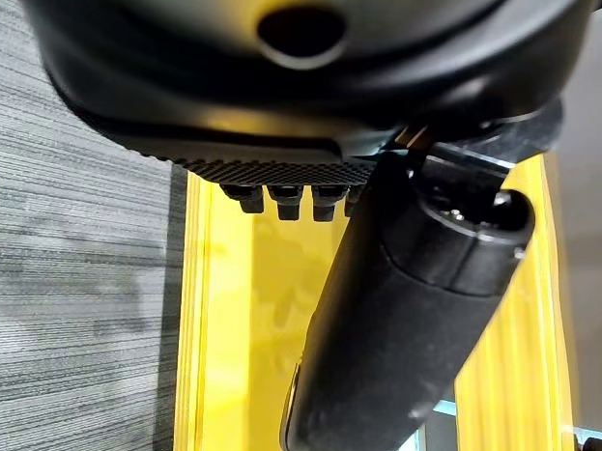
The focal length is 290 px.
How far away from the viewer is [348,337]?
64 millimetres

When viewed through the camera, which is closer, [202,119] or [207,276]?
[202,119]

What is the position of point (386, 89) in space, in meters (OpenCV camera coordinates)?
(0.014, -0.023, 0.050)

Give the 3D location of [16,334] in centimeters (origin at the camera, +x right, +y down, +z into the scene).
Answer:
(-41.4, 15.9, 43.5)

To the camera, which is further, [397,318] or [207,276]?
[207,276]

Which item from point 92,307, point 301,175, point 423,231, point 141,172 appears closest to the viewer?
point 423,231

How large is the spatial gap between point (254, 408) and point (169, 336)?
22.5cm

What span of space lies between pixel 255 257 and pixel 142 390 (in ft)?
1.064

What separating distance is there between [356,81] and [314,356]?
6.1cm

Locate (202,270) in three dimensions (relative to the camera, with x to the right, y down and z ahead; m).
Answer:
(-0.146, 0.068, 0.439)

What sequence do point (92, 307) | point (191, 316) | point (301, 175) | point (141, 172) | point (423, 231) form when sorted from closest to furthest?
point (423, 231), point (301, 175), point (191, 316), point (92, 307), point (141, 172)

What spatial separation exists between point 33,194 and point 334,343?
587 millimetres

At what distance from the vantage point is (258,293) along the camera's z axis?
498 millimetres

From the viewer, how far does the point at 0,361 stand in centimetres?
41.8

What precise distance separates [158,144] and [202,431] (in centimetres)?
47.0

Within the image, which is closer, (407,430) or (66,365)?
(407,430)

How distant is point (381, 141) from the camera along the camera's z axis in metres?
0.062

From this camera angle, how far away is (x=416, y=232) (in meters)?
0.053

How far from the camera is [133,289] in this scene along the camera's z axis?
546 millimetres

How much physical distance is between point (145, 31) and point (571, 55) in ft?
0.212

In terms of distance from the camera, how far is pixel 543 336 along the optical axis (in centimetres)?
16.6

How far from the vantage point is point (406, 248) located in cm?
5.5

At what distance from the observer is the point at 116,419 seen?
503 millimetres
